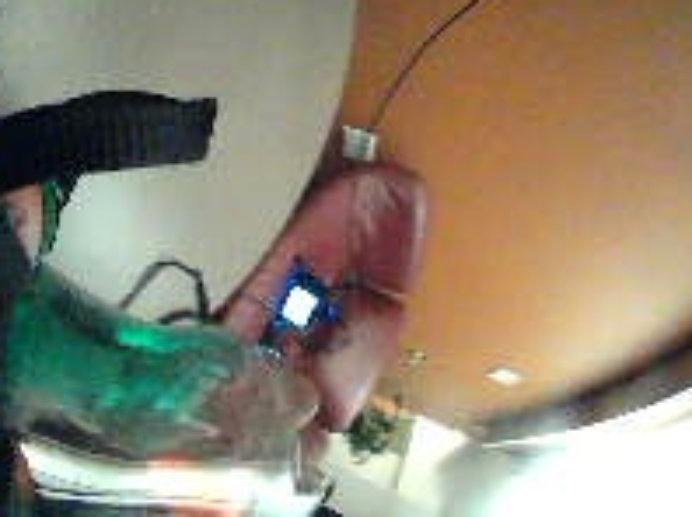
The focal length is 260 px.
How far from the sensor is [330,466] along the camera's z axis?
352.6cm

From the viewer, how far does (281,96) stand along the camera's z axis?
396 mm

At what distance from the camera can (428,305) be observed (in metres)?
1.234

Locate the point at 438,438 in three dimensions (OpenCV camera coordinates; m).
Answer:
(1.397, 2.699, 3.295)

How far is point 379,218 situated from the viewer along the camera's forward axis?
2.815ft

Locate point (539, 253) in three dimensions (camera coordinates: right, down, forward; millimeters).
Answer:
(631, -27, 736)

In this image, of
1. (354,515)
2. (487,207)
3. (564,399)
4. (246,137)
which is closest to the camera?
(246,137)

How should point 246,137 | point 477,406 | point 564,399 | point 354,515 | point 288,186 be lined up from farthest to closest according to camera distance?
point 354,515, point 477,406, point 564,399, point 288,186, point 246,137

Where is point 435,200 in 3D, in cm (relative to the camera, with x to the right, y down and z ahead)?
(29.5, -19.5, 84.5)

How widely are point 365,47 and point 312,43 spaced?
0.339 meters

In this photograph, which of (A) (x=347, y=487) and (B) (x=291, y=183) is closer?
(B) (x=291, y=183)

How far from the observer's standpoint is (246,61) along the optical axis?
0.303 metres

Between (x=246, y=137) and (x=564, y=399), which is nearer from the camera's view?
(x=246, y=137)

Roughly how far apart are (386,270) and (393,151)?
1.413 ft

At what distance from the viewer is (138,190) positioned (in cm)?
25.1

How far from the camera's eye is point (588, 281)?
2.201ft

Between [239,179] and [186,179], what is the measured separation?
0.098 metres

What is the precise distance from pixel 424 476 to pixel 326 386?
373.1cm

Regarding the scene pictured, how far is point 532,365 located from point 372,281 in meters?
0.941

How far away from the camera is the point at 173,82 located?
0.230m

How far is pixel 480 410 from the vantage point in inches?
68.13

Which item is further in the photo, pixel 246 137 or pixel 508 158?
pixel 508 158

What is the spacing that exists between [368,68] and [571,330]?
3.924ft
